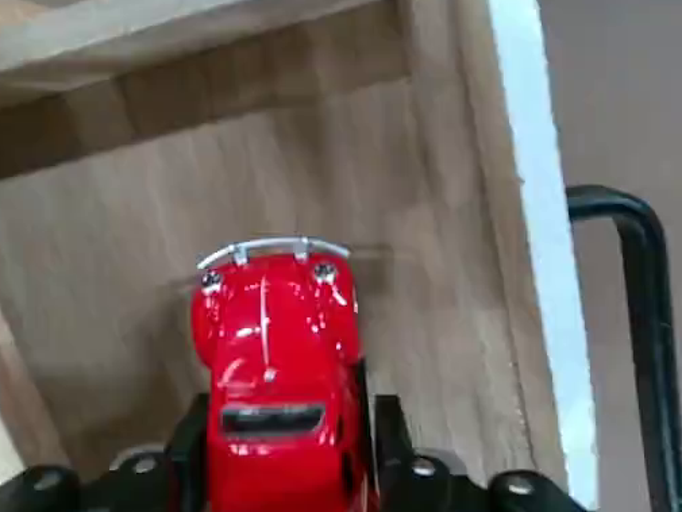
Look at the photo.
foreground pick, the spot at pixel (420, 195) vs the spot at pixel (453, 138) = the spot at pixel (453, 138)
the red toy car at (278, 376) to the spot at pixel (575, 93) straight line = 0.23 metres
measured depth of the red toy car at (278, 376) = 0.12 metres
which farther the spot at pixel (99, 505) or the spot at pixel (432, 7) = the spot at pixel (432, 7)
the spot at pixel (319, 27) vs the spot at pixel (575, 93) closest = the spot at pixel (319, 27)
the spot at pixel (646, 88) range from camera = 0.27 metres
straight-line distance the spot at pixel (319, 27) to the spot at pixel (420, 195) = 0.06 metres
